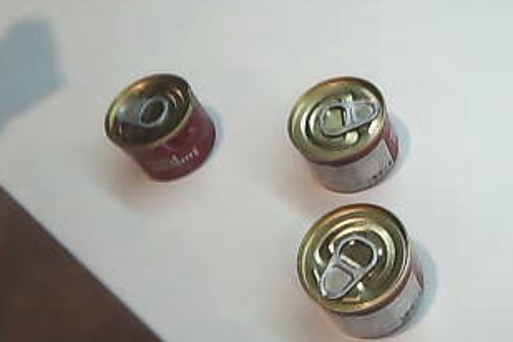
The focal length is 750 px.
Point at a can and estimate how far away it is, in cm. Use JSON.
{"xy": [160, 125], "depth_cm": 43.1}
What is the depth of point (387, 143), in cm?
40.3
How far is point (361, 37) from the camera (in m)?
0.483
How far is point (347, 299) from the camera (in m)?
0.336
